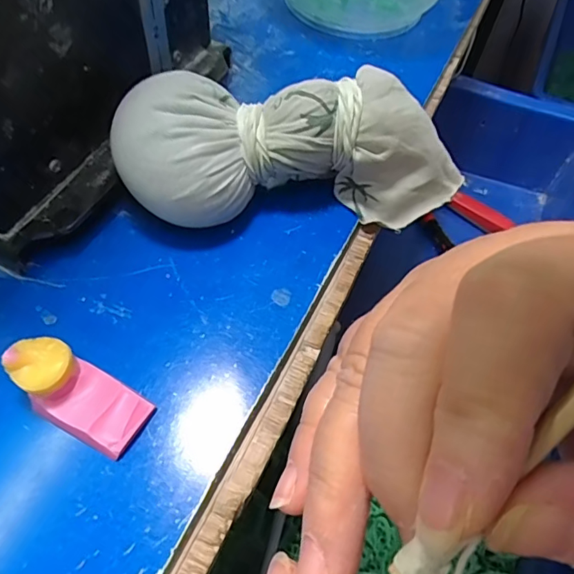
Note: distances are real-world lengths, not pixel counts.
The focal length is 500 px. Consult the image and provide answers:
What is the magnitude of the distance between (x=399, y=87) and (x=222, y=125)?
0.247ft

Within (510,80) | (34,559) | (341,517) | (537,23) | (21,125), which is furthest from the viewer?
(510,80)

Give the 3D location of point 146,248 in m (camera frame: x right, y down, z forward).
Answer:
(-0.059, -0.016, 0.210)

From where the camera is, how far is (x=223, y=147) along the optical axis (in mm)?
192

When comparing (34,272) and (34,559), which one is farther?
(34,272)

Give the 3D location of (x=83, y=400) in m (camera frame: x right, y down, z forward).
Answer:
(-0.068, 0.038, 0.168)

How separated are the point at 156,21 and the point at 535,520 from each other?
22.7 cm

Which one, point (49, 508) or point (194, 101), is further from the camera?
point (194, 101)

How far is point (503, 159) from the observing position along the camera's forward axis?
406 millimetres

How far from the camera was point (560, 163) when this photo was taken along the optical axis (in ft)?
1.269

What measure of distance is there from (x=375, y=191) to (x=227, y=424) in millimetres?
118

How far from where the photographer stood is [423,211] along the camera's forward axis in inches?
9.01

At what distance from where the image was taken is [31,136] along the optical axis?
18.3 cm

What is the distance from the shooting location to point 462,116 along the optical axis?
0.391 meters

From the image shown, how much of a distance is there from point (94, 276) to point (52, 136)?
56mm

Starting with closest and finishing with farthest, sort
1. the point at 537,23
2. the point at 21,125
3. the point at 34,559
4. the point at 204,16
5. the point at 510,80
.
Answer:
the point at 34,559, the point at 21,125, the point at 204,16, the point at 537,23, the point at 510,80

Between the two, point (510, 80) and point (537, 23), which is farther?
point (510, 80)

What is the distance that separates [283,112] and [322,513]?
147 mm

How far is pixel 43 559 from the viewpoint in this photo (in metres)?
0.147

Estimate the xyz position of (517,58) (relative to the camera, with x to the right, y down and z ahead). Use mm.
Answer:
(471, -467, 1023)

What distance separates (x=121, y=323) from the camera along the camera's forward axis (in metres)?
0.191

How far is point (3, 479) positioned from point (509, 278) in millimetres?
161

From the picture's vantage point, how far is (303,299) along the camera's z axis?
201 millimetres
